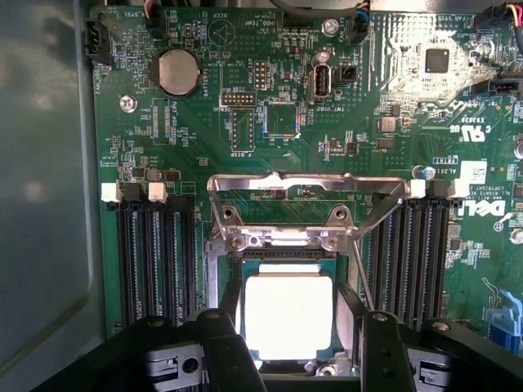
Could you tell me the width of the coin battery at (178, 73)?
About 18 millimetres.
